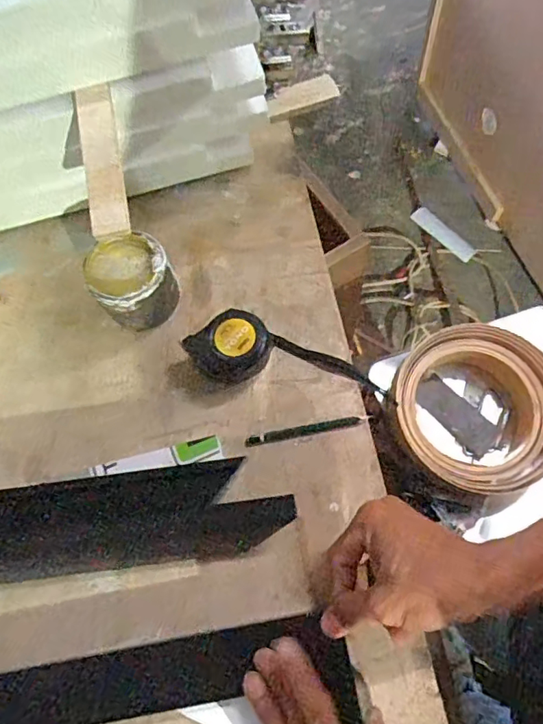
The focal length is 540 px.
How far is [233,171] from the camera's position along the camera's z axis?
1.822 ft

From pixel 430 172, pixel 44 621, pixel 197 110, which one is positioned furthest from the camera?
pixel 430 172

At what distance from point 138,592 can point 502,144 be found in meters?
1.301

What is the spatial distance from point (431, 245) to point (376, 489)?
43.76 inches

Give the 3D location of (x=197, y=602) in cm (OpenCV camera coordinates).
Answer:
(-5.8, 18.9, 42.8)

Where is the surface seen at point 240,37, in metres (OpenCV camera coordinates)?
(-0.026, -0.267, 0.447)

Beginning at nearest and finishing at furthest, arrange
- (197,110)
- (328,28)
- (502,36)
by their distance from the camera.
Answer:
1. (197,110)
2. (502,36)
3. (328,28)

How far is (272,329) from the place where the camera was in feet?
1.672

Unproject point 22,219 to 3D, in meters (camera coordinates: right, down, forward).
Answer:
(-0.249, -0.143, 0.544)

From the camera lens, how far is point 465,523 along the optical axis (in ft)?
1.847

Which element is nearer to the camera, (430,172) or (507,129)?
(507,129)

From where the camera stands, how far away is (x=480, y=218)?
1.434 m

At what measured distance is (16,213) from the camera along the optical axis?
0.537 m

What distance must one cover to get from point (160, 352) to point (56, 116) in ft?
0.714

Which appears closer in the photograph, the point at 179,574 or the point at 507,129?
the point at 179,574

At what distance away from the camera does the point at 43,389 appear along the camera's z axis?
0.495 metres

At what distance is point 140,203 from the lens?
0.545 m

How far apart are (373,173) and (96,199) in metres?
1.263

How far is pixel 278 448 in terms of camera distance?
0.466 meters

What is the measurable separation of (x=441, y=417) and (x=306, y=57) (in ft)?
4.693

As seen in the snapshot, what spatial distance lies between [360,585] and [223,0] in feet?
1.488

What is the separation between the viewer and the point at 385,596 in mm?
349
